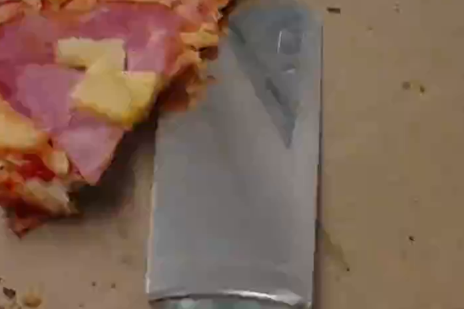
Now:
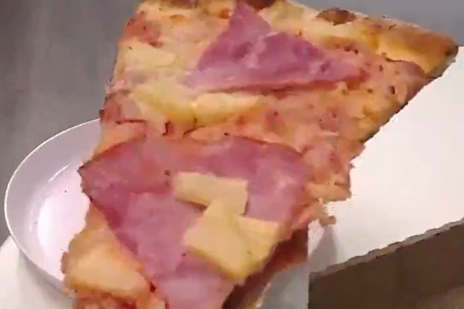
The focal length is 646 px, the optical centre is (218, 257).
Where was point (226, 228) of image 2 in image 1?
moved
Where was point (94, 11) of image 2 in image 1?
out of view
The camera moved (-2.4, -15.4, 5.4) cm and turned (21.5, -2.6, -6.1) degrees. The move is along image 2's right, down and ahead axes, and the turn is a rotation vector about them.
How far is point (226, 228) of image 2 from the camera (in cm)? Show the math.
Same point in image 1: it moved, so can't triangulate
Depth by eye ≈ 13.1 cm
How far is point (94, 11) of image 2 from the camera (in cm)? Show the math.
Same point in image 1: out of view, so can't triangulate
Depth by eye ≈ 254.9 cm
